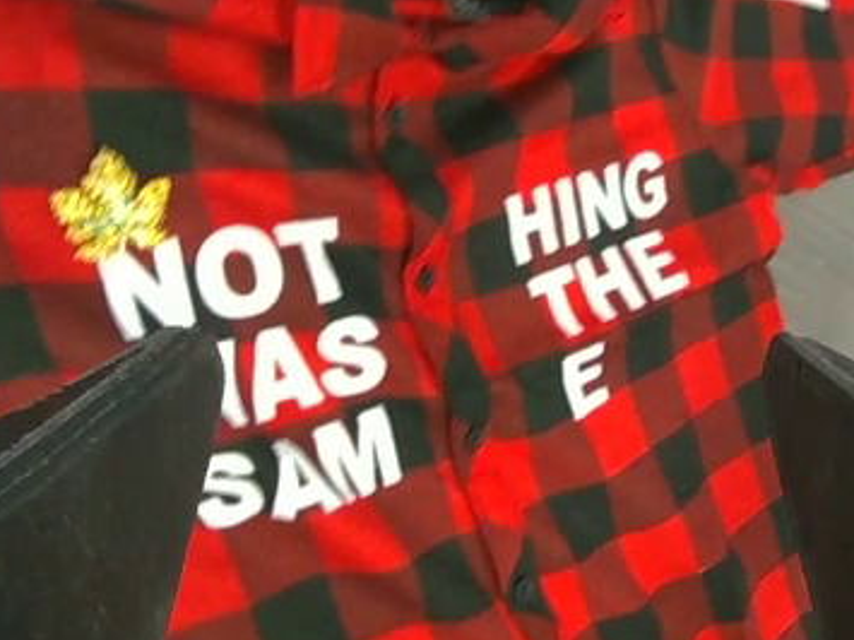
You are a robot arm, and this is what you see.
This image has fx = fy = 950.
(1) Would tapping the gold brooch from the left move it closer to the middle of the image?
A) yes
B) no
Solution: A
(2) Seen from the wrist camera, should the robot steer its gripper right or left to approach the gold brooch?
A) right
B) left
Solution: B
